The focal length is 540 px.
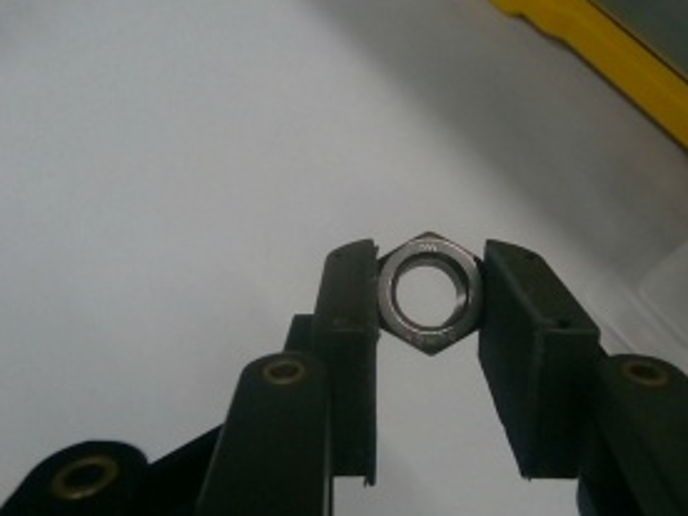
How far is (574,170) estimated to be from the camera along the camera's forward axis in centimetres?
22.8

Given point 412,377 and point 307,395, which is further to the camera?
point 412,377

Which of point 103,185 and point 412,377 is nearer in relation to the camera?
point 412,377

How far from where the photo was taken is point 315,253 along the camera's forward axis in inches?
8.50

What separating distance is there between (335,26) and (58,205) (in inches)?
5.80

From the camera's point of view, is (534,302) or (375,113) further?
(375,113)

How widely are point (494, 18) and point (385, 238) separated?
0.433 feet

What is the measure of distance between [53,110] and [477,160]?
185 millimetres

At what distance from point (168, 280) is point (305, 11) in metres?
0.15

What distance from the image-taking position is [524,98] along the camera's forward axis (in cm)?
24.4

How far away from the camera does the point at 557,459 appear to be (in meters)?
0.08

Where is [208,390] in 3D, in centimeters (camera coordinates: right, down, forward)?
(-4.8, 4.7, 19.6)

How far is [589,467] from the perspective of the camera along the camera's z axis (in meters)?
0.07

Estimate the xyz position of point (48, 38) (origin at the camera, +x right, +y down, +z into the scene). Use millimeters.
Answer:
(-135, -101, 259)

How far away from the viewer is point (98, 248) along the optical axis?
21.8cm

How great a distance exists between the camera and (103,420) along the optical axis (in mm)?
192

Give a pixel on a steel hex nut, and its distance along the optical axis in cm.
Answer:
(427, 292), 20.5 cm

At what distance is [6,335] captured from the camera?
0.20 m
